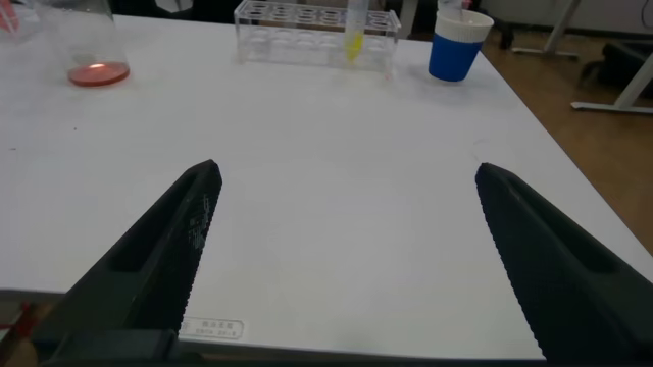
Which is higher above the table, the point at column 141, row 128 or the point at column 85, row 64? The one that's higher is the point at column 85, row 64.
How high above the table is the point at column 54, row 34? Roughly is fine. Measured up from the table, the point at column 54, row 34 is at 7 centimetres.
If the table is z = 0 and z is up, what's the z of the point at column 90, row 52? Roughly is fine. Measured up from the table, the point at column 90, row 52 is at 5 centimetres.
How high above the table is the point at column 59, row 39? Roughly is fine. The point at column 59, row 39 is 6 centimetres above the table.
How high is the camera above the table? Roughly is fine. The camera is 22 centimetres above the table.
